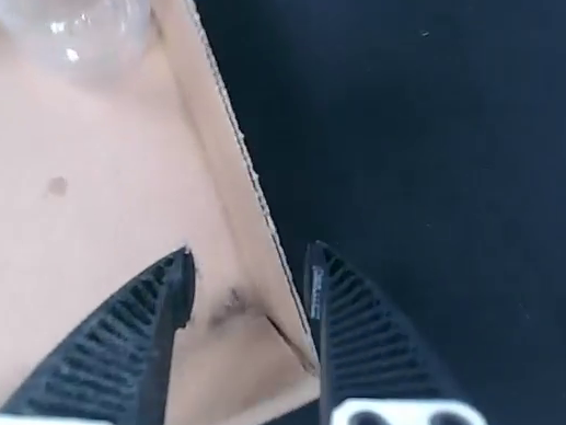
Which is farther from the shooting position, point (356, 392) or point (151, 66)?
point (151, 66)

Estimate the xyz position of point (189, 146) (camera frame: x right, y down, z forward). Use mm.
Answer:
(-35, -25, 185)

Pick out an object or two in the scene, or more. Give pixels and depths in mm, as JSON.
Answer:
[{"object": "box", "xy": [50, 217], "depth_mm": 176}]

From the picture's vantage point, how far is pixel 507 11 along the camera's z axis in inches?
7.97

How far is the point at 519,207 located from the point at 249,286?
0.370 feet

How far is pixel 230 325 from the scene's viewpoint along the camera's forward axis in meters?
0.192

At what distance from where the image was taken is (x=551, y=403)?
0.725ft

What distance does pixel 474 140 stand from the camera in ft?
0.659

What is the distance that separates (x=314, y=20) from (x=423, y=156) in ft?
0.218

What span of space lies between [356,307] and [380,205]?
9.0cm

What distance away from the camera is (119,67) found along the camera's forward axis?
17.5 centimetres

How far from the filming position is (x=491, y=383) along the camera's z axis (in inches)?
8.42

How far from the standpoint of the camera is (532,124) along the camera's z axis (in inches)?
8.16

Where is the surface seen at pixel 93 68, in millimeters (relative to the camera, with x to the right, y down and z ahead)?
(-68, -51, 173)

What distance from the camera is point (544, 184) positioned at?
0.685 feet

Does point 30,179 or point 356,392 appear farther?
point 30,179

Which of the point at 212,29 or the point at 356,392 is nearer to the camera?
the point at 356,392

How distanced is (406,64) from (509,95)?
4.5 cm
